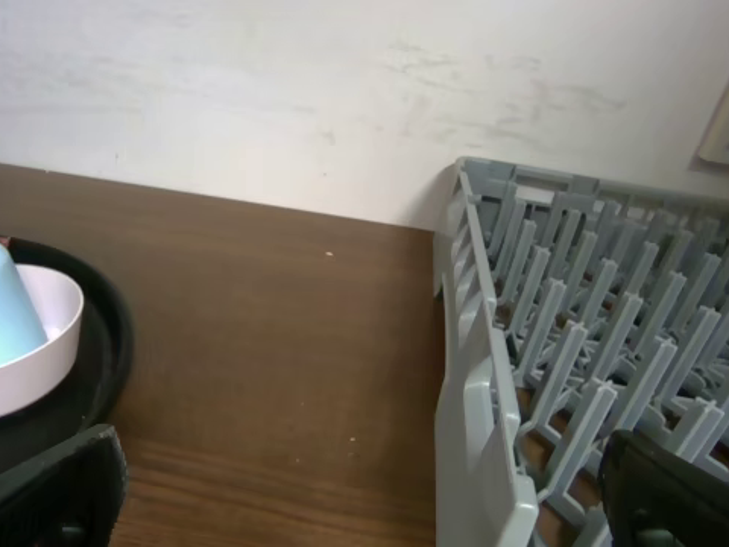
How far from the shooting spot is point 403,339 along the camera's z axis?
41.9cm

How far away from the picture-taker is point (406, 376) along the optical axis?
0.378 m

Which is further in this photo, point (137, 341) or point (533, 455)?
point (137, 341)

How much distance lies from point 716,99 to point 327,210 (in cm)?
44.4

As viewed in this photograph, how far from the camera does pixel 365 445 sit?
1.036 feet

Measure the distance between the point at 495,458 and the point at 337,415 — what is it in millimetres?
150

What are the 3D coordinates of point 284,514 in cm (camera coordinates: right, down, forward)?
(-4.3, 13.1, 26.6)

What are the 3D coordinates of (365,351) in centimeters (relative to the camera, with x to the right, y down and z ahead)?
(0.1, 6.3, 39.8)

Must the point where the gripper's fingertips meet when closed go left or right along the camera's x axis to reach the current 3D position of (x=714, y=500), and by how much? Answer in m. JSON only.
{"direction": "right", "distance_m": 0.050}

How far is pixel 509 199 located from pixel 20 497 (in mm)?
528

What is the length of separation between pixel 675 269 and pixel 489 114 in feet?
0.827

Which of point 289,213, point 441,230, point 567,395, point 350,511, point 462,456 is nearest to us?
point 462,456

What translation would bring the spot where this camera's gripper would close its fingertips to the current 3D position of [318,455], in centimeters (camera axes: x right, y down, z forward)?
(-2.7, 7.7, 20.9)

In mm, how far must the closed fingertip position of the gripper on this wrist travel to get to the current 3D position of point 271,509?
203

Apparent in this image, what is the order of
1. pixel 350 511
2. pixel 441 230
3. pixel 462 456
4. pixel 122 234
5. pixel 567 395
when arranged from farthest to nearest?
pixel 441 230, pixel 122 234, pixel 567 395, pixel 350 511, pixel 462 456

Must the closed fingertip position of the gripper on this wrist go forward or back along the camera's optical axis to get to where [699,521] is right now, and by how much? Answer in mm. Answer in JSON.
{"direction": "back", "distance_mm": 26}

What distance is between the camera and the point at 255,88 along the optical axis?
55.8cm

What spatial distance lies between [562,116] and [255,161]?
0.357 metres

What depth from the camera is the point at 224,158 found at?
1.963 ft

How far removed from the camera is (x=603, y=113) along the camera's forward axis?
541 mm

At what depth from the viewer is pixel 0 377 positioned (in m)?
0.262

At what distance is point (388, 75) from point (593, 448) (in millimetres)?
417

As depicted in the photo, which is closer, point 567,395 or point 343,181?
point 567,395

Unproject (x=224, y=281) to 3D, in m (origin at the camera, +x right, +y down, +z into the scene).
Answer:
(-0.131, 0.008, 0.458)

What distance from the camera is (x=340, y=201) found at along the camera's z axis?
614 millimetres

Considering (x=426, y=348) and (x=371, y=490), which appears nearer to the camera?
(x=371, y=490)

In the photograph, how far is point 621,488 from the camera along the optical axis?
0.290 ft
